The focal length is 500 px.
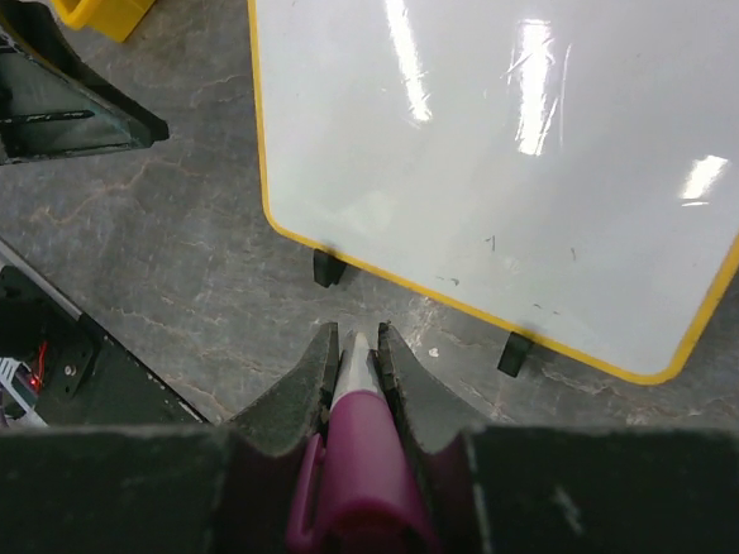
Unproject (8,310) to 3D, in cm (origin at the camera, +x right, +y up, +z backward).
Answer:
(-35.7, -3.3, -48.1)

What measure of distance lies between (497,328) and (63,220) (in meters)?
0.494

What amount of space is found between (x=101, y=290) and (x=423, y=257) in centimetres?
36.3

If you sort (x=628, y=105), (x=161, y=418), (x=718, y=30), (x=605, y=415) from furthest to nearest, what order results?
(x=161, y=418) → (x=605, y=415) → (x=628, y=105) → (x=718, y=30)

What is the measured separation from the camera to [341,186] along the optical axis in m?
0.337

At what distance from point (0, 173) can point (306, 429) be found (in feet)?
2.402

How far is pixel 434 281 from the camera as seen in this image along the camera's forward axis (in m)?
0.326

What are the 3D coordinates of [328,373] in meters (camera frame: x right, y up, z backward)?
(-0.009, -0.021, -0.107)

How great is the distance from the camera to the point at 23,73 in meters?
0.278

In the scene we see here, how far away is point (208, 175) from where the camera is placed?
0.467 meters

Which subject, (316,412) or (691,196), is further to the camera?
(691,196)

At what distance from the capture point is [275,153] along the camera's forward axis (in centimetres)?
35.8

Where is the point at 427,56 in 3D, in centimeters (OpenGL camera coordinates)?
(3.1, 11.8, -26.4)

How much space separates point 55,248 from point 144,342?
0.187 m

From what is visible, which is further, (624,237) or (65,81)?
(65,81)

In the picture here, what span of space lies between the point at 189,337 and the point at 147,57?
31.6 centimetres

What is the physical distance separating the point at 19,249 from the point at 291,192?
419mm

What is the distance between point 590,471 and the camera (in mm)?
33

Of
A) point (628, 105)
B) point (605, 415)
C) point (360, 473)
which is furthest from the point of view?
point (605, 415)

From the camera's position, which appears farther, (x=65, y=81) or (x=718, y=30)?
(x=65, y=81)

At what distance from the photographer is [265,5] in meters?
0.305

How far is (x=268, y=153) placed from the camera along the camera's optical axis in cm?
36.2

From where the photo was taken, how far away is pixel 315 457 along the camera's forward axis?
2.83 inches
